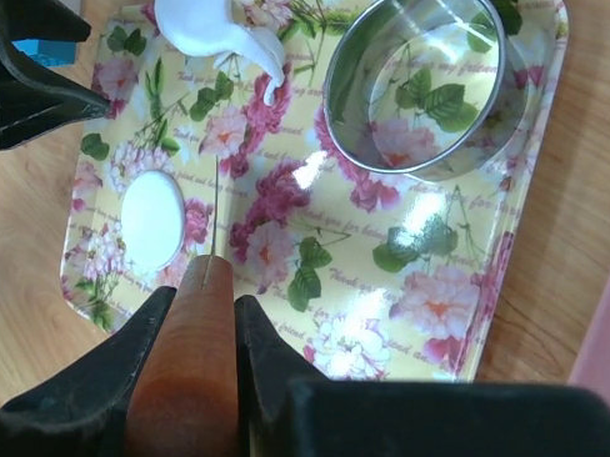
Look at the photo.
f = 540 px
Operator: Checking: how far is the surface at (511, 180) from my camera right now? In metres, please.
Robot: 0.212 m
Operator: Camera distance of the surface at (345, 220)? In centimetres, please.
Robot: 25.4 cm
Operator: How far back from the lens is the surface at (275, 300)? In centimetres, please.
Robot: 27.5 cm
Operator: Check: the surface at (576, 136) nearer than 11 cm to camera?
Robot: no
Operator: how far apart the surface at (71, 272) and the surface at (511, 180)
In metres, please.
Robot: 0.304 m
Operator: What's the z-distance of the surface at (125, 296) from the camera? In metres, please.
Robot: 0.351 m
